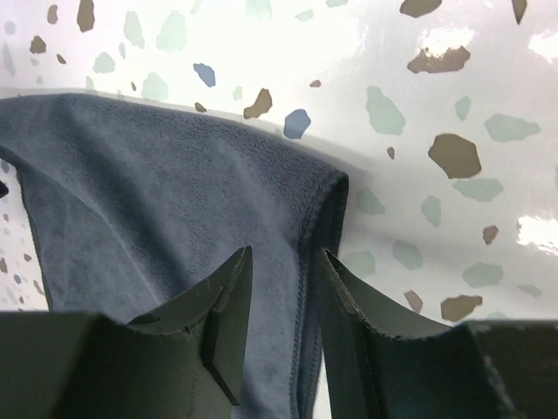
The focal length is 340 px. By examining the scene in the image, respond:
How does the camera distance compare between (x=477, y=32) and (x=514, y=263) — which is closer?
(x=477, y=32)

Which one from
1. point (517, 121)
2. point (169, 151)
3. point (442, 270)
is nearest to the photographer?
point (517, 121)

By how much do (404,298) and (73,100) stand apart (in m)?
0.23

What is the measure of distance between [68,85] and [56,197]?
9.6 centimetres

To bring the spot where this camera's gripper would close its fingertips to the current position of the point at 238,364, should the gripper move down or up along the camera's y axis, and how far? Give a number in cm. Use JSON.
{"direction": "down", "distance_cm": 2.8}

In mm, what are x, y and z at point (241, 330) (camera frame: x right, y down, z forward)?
(-15, 38, 113)

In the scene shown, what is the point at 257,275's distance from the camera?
0.667ft

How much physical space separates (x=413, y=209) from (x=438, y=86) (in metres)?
0.05

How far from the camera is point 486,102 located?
0.13m

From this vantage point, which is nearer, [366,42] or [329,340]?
[329,340]

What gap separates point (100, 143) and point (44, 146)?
36mm

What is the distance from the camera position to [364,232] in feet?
0.55

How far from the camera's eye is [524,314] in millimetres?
146

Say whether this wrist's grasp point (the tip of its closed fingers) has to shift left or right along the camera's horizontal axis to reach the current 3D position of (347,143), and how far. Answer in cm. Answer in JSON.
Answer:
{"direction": "right", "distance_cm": 2.9}

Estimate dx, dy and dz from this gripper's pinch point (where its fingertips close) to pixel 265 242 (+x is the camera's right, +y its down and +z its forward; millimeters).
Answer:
(-10, -3, 41)

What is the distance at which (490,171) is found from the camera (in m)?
0.13

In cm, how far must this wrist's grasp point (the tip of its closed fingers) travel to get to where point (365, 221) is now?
4.5

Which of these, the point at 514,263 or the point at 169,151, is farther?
the point at 169,151

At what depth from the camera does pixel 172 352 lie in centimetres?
4.7

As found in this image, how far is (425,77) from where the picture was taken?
13.2 cm

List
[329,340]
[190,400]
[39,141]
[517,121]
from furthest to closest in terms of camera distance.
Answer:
[39,141], [517,121], [329,340], [190,400]

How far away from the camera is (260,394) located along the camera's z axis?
0.23 metres

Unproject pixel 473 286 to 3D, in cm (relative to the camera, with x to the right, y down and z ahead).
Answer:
(8.4, 3.2, 15.2)

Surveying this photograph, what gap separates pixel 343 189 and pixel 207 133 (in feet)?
0.25

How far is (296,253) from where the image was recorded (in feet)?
0.55

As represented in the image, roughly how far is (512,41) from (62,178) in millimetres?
247

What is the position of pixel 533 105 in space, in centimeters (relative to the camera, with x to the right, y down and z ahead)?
(8.8, -3.9, 12.0)
